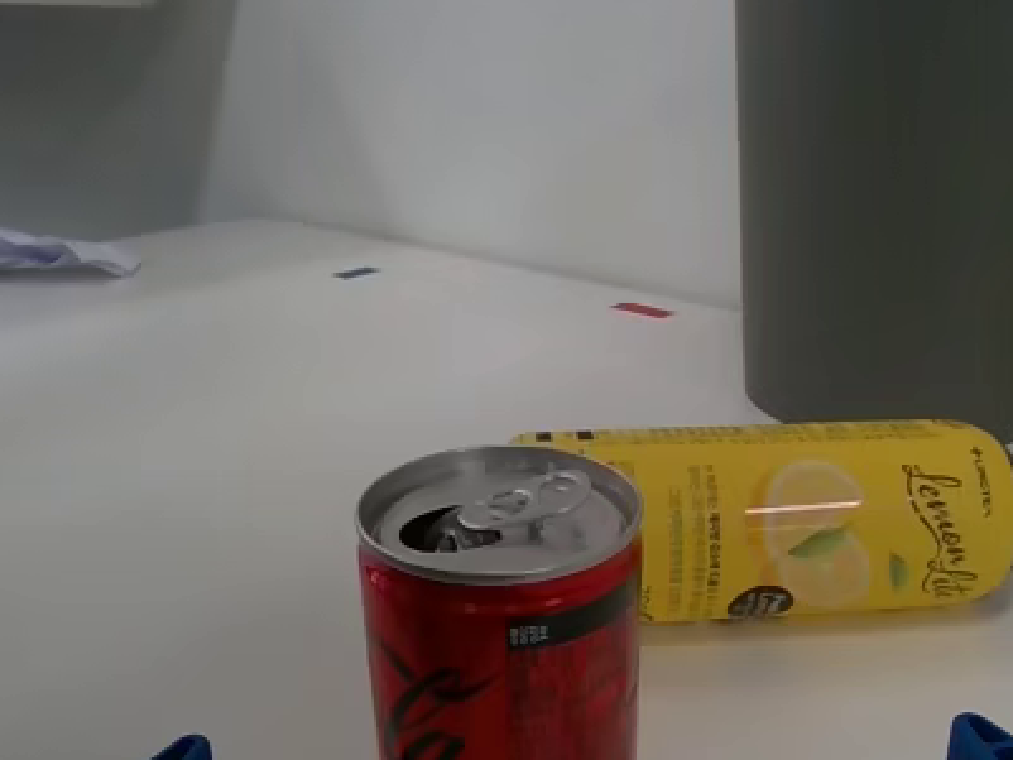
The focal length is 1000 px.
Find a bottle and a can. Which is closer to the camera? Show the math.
Bottle: at (718, 523), depth: about 30.1 cm
Can: at (498, 624), depth: about 16.1 cm
Comparison: 16.1 < 30.1
Answer: can
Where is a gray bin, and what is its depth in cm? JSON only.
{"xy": [933, 152], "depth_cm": 40.7}
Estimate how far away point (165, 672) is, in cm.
31.1
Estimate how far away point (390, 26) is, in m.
0.829
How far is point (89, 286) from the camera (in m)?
0.761
